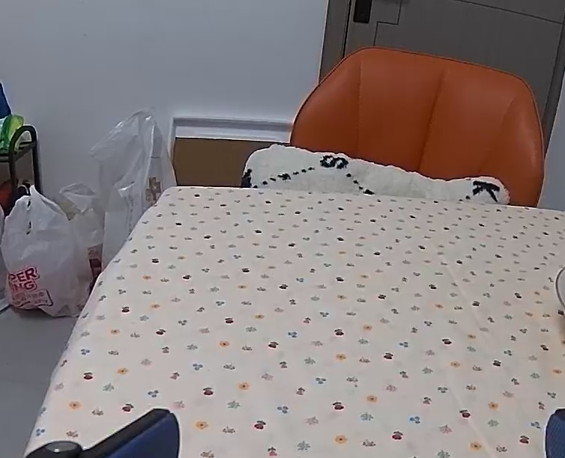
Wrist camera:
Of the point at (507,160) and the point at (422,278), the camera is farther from the point at (507,160).
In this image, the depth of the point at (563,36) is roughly 69.4 in.
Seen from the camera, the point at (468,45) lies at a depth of 70.5 in.
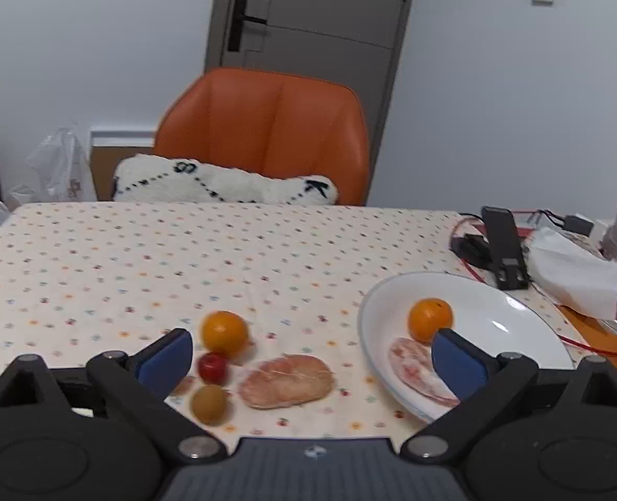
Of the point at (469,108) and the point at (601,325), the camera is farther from the point at (469,108).
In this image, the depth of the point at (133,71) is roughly 54.7 in.
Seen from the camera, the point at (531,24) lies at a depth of 35.7 in.
